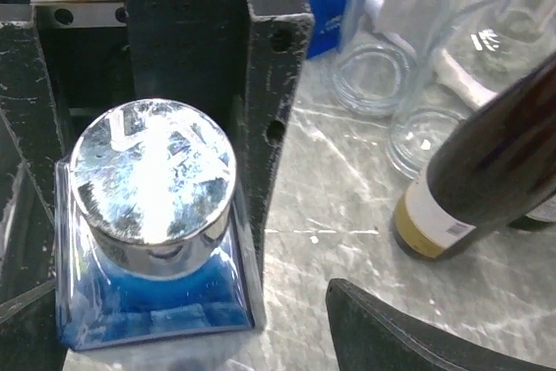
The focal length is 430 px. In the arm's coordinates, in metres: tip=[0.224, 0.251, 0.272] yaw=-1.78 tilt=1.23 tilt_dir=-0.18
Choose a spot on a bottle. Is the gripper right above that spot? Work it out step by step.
Bottle: at (502, 162)
Going straight down, the gripper lands at: (199, 287)
Offset right in the image ≈ 0.171 m
Offset up in the image ≈ 0.096 m
Image right, in the arm's axes = (cos(yaw), sin(yaw)) = (cos(-1.78), sin(-1.78)) = (-0.208, -0.978)
Image up, in the arm's axes = (-sin(yaw), cos(yaw)) = (0.978, -0.208)
Move = offset right × image right + offset up × image up = 0.171 × (-0.208, -0.978) + 0.096 × (0.978, -0.208) = (0.058, -0.187) m
Goal = tip + move = (0.224, 0.251) + (0.058, -0.187) = (0.282, 0.064) m
Distance to move = √(0.058² + (-0.187)²) = 0.196 m
Lined up (within 0.02 m)? 0.196 ≥ 0.02, so no
